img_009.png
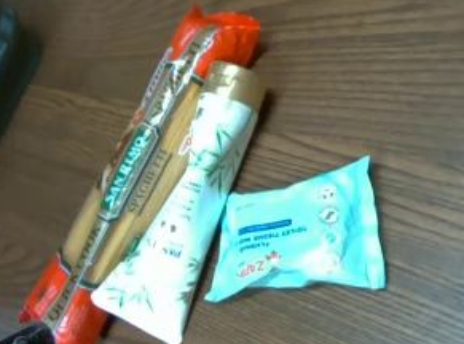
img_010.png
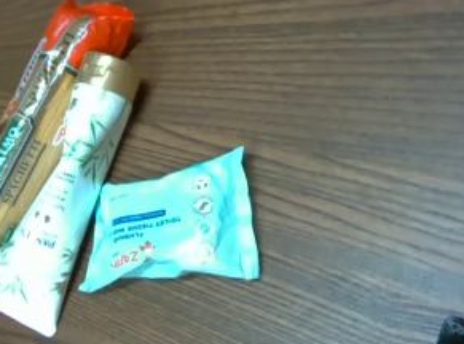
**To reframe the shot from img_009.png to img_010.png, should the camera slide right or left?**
right

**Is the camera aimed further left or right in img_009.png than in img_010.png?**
left

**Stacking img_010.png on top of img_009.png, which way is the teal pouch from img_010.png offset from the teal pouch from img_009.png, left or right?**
left

